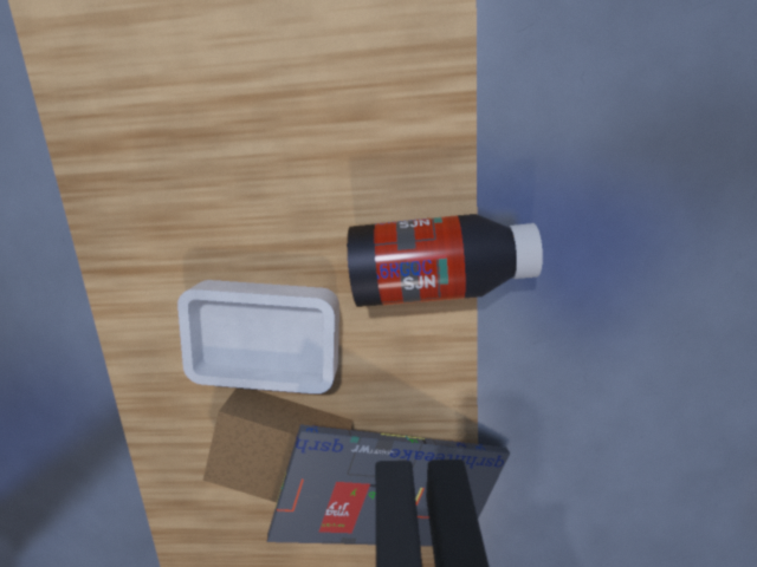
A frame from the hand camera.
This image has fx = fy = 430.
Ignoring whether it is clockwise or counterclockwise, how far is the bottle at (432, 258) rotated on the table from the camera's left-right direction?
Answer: Approximately 6°
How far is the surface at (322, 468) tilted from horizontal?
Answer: Approximately 17°
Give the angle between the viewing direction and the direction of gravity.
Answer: Approximately 17°
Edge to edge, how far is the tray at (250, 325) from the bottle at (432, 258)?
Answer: Approximately 1.7 cm
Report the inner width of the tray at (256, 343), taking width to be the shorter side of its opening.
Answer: Approximately 5.3 cm
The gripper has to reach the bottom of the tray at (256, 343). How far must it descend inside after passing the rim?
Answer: Approximately 1.5 cm
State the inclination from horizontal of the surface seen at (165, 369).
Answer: Approximately 0°
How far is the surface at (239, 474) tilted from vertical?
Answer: Approximately 90°
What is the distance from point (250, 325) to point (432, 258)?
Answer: Approximately 13.5 cm
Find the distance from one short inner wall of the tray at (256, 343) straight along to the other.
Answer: Approximately 8.6 cm
